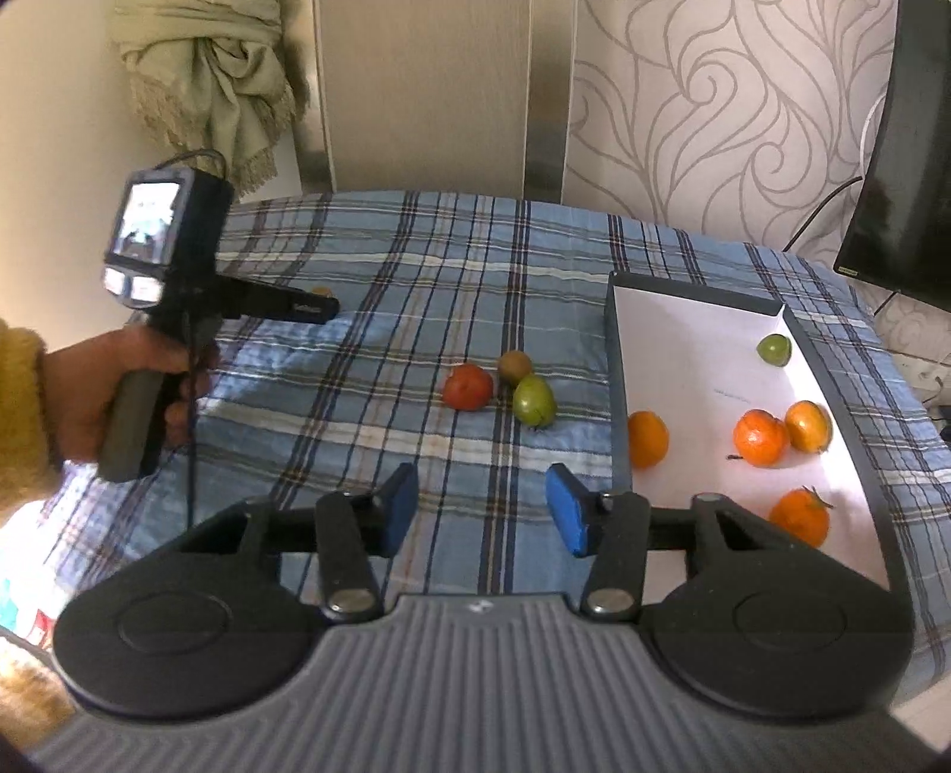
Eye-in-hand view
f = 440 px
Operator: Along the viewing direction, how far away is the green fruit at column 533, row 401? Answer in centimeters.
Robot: About 26.8 centimeters.
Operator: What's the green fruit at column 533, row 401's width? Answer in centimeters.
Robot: Around 2.6 centimeters across.
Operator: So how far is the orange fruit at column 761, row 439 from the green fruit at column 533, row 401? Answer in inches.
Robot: I get 5.8 inches.
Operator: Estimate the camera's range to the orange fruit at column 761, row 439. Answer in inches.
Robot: 9.0 inches.
